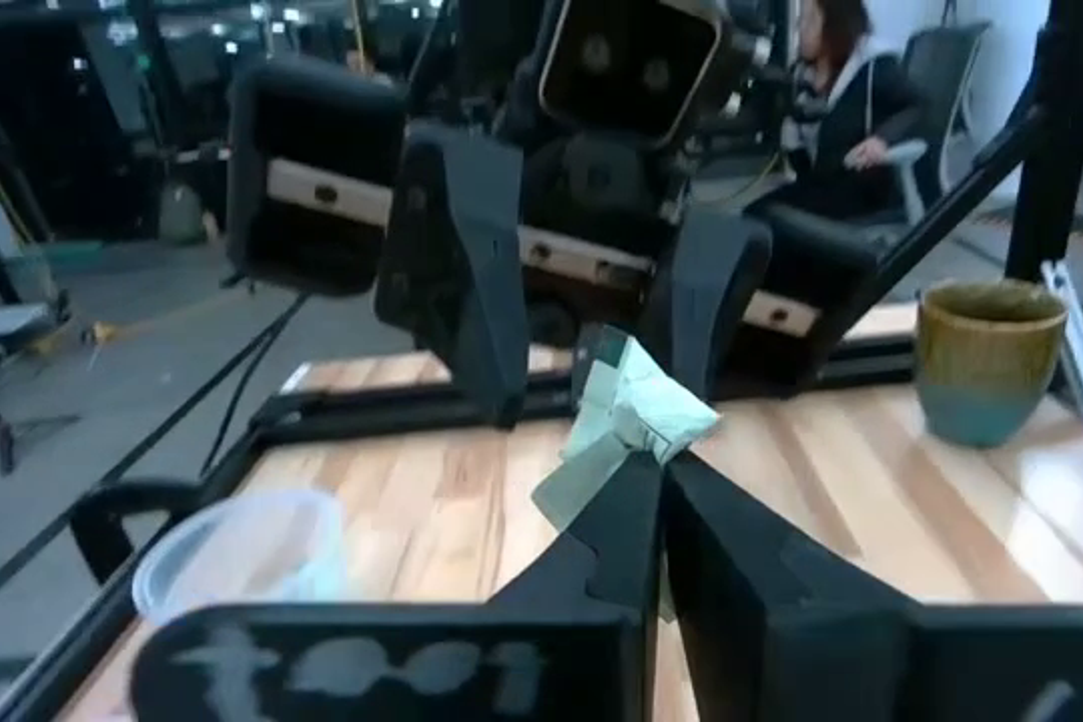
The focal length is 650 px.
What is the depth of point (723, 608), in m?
0.073
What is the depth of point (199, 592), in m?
0.376
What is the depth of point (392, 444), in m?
0.605
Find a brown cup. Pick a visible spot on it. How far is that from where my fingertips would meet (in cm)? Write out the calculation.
Where the fingertips would meet: at (668, 480), depth ~ 11.0 cm
Brown cup: at (985, 341), depth ~ 46.1 cm
Ahead = object depth - fingertip depth = 46.1 - 11.0 = 35.1 cm
Right of the fingertips ~ 25.9 cm
Down from the fingertips ~ -3.7 cm
Straight-line distance = sqrt(ahead**2 + right**2 + down**2) = sqrt(35.1**2 + 25.9**2 + (-3.7)**2) = 43.8 cm
